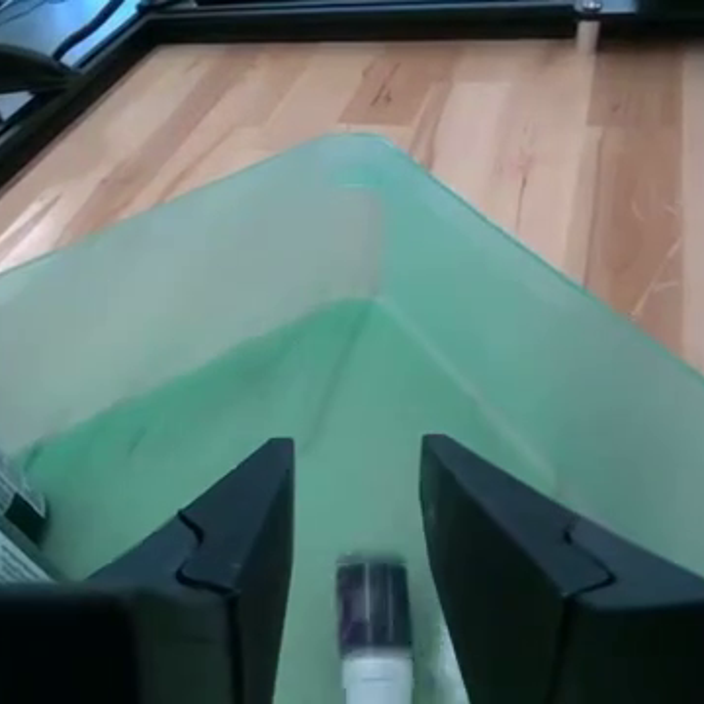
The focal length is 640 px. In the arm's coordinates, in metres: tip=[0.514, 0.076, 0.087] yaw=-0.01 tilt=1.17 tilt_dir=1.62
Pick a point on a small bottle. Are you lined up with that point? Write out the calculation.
Small bottle: at (370, 624)
Going straight down, the gripper lands at: (384, 627)
Offset right in the picture ≈ -0.003 m
Offset up in the picture ≈ 0.001 m
Picture right, in the arm's axes = (cos(yaw), sin(yaw)) = (cos(-0.01), sin(-0.01)) = (1.000, -0.010)
Picture up, in the arm's axes = (-sin(yaw), cos(yaw)) = (0.010, 1.000)
Move = offset right × picture right + offset up × picture up = -0.003 × (1.000, -0.010) + 0.001 × (0.010, 1.000) = (-0.003, 0.001) m
New position = tip + move = (0.514, 0.076) + (-0.003, 0.001) = (0.511, 0.077) m
Length of the move = √((-0.003)² + 0.001²) = 0.003 m
Lined up (within 0.02 m)? 0.003 < 0.02, so yes
